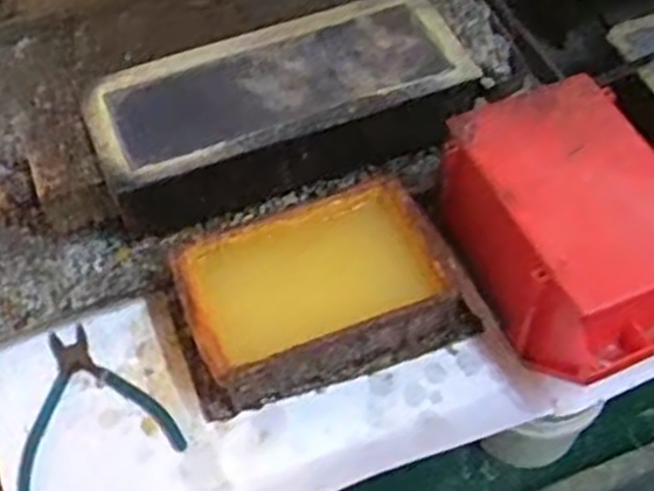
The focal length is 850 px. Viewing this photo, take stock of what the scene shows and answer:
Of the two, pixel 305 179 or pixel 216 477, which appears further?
pixel 305 179

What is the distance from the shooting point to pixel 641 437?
1.540 metres

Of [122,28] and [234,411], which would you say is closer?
[234,411]

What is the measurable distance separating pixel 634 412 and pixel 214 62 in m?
1.098

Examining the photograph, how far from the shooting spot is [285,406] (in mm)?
681

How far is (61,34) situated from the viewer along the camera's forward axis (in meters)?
0.970

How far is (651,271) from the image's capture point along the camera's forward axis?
0.603 meters

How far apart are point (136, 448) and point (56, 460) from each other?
0.061 meters

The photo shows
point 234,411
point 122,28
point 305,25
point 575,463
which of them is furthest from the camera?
point 575,463

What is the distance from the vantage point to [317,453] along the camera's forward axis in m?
0.642

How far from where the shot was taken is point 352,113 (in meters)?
0.744

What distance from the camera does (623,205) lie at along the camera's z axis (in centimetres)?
62.3

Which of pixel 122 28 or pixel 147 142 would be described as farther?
pixel 122 28

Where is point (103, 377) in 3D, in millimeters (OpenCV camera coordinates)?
(-183, 108, 698)

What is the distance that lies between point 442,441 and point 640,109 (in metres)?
0.418

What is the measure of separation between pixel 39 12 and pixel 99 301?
17.14 inches

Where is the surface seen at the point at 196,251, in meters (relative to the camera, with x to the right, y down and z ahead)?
(-0.106, 0.005, 0.692)

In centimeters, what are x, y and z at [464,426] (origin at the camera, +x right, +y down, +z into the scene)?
(10.6, 14.0, 65.2)

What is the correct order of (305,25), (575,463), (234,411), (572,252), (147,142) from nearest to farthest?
1. (572,252)
2. (234,411)
3. (147,142)
4. (305,25)
5. (575,463)

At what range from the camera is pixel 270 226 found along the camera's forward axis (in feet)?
2.325

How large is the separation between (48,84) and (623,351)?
25.37 inches

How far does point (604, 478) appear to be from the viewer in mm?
1333

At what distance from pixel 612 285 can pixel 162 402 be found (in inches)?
14.06
